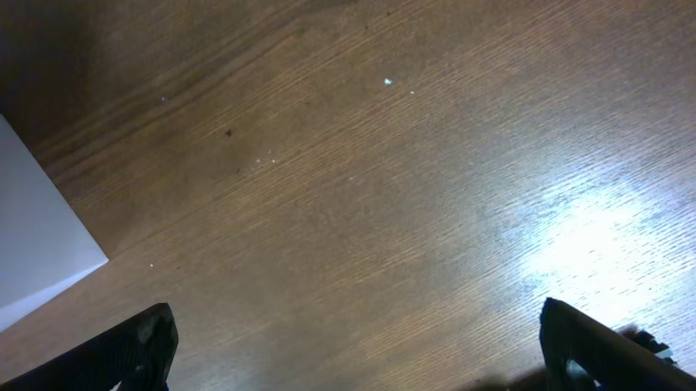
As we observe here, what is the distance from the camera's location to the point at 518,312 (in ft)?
0.88

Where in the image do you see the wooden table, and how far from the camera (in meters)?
(359,163), 0.260 meters

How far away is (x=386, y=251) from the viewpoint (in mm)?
268

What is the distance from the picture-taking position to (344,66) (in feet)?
0.82

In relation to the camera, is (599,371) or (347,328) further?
(347,328)

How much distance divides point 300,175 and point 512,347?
0.694 feet

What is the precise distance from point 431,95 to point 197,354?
27.7 cm

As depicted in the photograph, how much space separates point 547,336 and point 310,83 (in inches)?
8.47

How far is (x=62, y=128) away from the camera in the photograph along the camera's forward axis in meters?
0.27

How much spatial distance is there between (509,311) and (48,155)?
1.240 ft

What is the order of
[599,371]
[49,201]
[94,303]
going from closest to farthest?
[599,371]
[49,201]
[94,303]

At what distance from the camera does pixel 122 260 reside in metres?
0.28

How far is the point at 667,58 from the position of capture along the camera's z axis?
0.24 metres

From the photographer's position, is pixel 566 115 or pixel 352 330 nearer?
pixel 566 115

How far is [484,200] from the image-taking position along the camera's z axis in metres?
0.26

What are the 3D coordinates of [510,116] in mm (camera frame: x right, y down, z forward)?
(118, -55, 249)

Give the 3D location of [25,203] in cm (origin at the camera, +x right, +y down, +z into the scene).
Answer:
(-22.4, 0.6, 24.6)

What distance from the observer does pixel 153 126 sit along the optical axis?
265 millimetres
